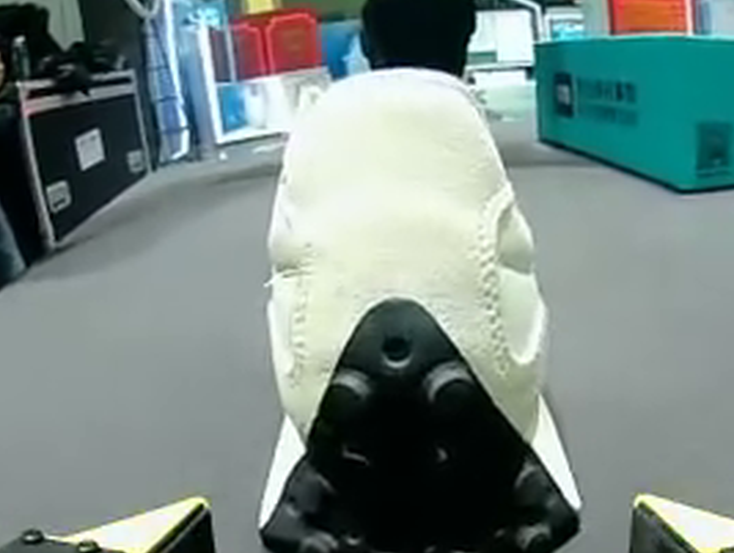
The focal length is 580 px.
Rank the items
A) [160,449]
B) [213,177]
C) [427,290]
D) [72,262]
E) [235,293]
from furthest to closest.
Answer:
[213,177]
[72,262]
[235,293]
[160,449]
[427,290]

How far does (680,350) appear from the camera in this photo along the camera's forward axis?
225mm

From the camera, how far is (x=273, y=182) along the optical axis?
2.326ft

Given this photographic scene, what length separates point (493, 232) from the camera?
119 mm

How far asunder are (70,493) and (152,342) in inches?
5.09

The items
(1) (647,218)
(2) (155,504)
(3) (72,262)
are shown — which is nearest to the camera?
(2) (155,504)

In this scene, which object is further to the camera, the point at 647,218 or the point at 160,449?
the point at 647,218

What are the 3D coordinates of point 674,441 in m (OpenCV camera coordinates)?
(0.103, 0.056, 0.172)

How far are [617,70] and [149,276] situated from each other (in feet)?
1.563

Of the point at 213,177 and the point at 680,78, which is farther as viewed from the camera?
the point at 213,177

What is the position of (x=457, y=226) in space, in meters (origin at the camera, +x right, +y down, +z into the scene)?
(0.018, -0.010, 0.116)

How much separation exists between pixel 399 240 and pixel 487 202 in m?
0.021

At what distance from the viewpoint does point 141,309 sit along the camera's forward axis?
360 mm

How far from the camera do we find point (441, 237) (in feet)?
0.379

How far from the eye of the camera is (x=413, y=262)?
0.376 ft

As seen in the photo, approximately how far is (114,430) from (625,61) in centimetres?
53.5

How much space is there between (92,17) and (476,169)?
5461mm

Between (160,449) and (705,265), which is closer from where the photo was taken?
(160,449)

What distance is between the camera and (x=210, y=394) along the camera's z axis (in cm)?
24.8

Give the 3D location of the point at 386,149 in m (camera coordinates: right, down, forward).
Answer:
(0.004, -0.026, 0.118)

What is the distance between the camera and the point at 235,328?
311 millimetres

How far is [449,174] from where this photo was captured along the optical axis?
118 millimetres

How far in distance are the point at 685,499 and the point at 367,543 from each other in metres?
0.096
